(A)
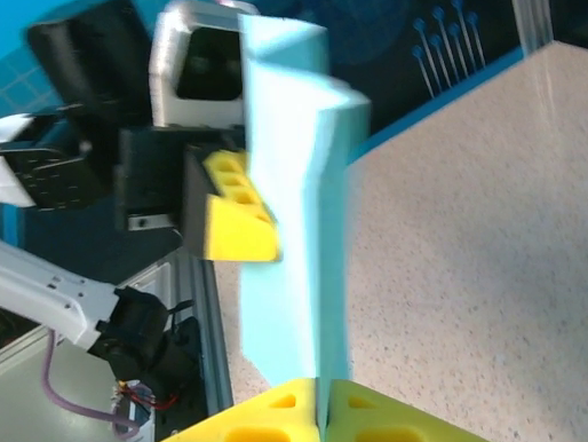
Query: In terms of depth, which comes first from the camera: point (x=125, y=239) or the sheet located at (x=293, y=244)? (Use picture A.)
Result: The sheet located at (x=293, y=244).
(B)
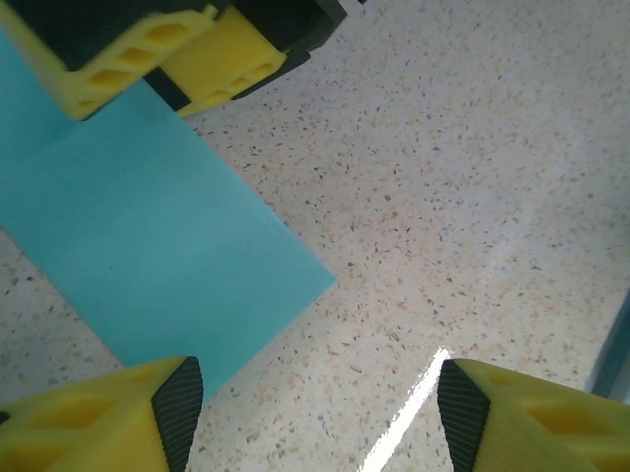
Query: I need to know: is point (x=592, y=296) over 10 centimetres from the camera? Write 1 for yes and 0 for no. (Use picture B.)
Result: 1
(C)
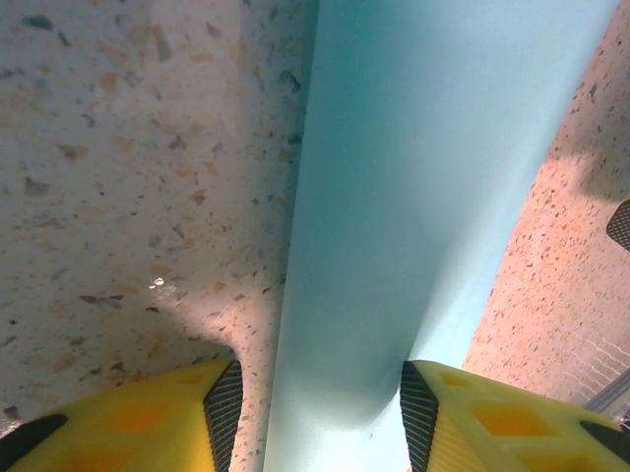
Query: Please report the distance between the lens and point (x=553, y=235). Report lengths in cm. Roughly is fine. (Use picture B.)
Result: 24 centimetres.
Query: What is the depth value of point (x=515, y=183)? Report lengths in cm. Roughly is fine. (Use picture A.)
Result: 57 centimetres.
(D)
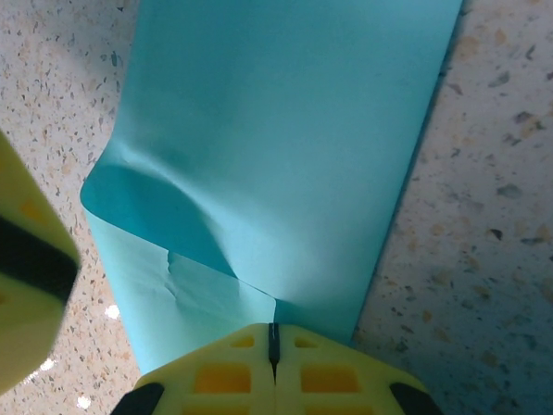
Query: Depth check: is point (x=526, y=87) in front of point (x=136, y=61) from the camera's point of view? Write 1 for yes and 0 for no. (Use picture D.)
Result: 1
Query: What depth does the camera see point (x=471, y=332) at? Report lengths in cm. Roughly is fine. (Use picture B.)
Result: 21 centimetres.
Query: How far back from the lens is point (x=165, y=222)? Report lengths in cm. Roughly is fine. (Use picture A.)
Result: 27 centimetres.
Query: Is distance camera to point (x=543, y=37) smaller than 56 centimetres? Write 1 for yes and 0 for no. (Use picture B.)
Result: 1
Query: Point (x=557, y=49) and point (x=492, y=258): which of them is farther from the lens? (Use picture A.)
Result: Point (x=557, y=49).
